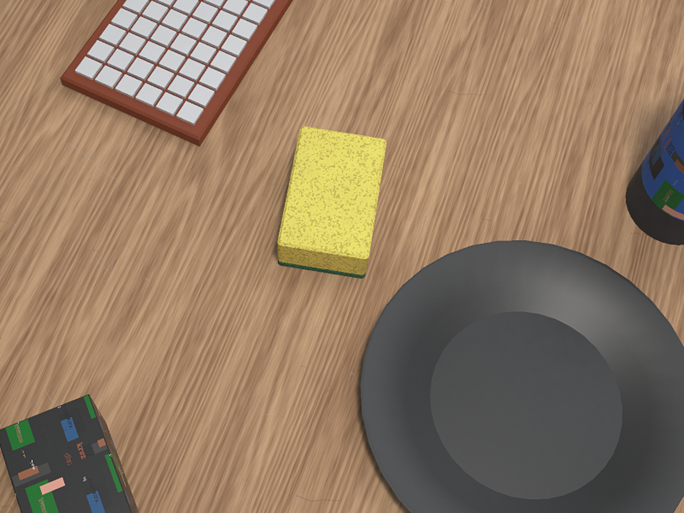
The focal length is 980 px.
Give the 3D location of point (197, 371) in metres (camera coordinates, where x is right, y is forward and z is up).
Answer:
(-0.106, 0.725, -0.085)

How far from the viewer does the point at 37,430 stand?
24.71 inches

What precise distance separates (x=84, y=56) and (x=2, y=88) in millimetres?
73

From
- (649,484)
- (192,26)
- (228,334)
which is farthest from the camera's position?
(192,26)

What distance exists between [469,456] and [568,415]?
81 mm

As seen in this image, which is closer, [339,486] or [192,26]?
[339,486]

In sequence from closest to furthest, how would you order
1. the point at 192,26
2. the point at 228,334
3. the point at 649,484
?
the point at 649,484 < the point at 228,334 < the point at 192,26

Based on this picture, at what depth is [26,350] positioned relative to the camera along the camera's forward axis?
724mm

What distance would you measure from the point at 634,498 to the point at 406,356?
0.19m

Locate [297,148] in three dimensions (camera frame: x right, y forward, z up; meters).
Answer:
(-0.034, 0.765, 0.084)

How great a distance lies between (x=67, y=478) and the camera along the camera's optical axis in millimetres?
616

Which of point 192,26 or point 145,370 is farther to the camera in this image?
point 192,26

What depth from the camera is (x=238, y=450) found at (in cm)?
70.2

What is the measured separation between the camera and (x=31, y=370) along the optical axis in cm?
71.8

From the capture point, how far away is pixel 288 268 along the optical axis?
764mm

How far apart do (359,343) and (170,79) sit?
0.27m

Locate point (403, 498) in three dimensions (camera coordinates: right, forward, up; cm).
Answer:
(4.2, 67.3, -16.5)

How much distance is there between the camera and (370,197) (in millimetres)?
750

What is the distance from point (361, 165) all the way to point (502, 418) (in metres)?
0.22

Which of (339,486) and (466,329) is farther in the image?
(466,329)

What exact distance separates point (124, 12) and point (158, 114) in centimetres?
10.7

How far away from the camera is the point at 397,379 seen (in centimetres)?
71.8

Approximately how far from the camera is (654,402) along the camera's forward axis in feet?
2.37
